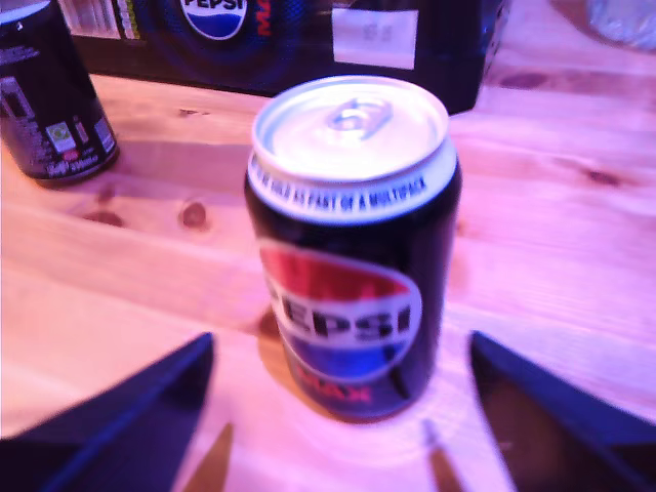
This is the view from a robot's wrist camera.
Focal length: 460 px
The distance from the camera to point [125, 443] comes out to 3.4 inches.
The distance from the camera to point [181, 476] comes out to 6.9 inches.
The distance from the camera to point [419, 443] comes out to 7.0 inches.
